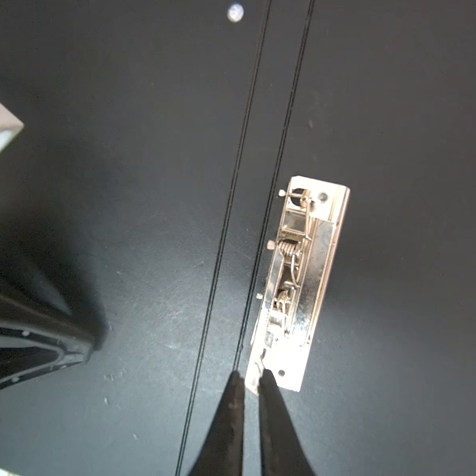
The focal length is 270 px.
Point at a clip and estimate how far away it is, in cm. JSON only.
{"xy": [300, 284], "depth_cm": 13.4}
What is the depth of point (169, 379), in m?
0.148
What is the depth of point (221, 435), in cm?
6.4
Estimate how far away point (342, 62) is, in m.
0.124
